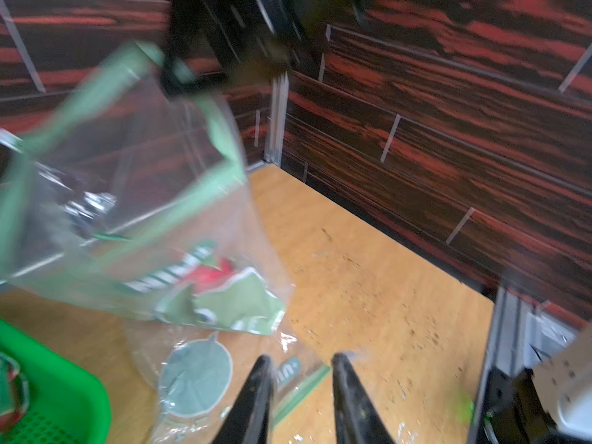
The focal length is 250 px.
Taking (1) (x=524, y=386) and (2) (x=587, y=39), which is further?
(2) (x=587, y=39)

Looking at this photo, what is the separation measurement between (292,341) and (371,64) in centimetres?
56.1

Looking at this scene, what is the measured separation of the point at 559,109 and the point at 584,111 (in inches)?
1.13

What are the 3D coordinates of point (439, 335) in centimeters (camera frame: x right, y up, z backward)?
(28.1, -20.8, -48.6)

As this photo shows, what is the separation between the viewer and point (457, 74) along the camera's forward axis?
467 mm

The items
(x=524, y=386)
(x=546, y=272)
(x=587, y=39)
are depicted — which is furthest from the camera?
(x=546, y=272)

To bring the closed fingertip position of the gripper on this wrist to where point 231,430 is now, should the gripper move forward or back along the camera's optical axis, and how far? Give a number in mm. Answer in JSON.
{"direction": "back", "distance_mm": 34}

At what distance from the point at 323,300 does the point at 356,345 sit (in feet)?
0.315

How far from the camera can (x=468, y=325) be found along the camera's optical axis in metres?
0.509

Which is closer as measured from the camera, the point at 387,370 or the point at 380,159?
the point at 387,370

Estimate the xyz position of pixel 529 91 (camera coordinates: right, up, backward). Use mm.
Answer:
(392, 205, -417)

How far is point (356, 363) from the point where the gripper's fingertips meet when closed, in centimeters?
38.7

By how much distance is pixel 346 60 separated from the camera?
58.1cm

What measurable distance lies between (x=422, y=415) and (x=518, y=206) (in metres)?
0.415

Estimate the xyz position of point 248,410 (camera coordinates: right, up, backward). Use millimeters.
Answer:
(-13, -48, -67)

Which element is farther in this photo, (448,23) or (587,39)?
(448,23)

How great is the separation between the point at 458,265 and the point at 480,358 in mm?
222

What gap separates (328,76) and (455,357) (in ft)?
2.081

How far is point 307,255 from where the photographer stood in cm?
57.4

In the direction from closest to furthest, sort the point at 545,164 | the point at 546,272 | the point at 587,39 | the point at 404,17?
the point at 587,39, the point at 545,164, the point at 404,17, the point at 546,272

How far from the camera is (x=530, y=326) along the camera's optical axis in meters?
0.521

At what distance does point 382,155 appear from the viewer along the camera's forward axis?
2.048 ft

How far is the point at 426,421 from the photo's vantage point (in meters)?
0.381

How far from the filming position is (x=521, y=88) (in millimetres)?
421

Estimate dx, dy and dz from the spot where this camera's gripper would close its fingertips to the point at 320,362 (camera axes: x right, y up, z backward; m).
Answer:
(0.040, -0.169, -0.320)

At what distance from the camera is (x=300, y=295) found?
1.636 feet

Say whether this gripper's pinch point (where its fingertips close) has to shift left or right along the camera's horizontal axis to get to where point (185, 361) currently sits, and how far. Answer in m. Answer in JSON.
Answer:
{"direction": "left", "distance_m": 0.172}
